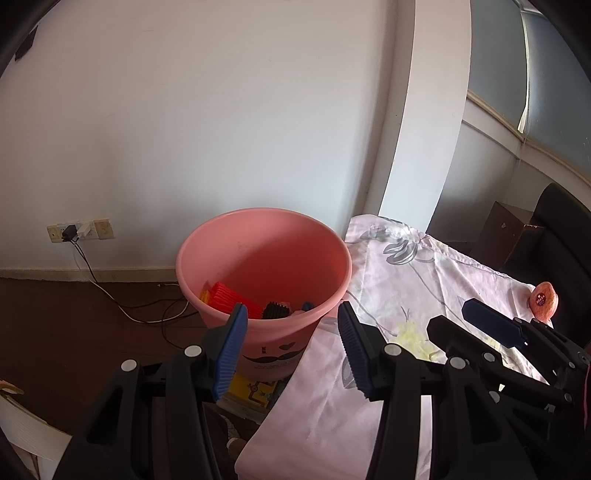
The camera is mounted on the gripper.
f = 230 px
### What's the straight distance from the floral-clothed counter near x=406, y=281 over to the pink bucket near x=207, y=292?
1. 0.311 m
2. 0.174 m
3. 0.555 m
1. 0.311 m

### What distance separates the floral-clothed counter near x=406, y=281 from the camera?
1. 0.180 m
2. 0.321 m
2. 0.321 m

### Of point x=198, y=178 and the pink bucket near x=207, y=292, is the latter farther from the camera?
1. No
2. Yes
1. No

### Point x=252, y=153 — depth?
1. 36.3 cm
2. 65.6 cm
2. 65.6 cm

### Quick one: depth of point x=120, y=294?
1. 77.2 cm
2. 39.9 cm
1. 77.2 cm

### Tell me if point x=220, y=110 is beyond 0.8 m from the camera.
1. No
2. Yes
1. No

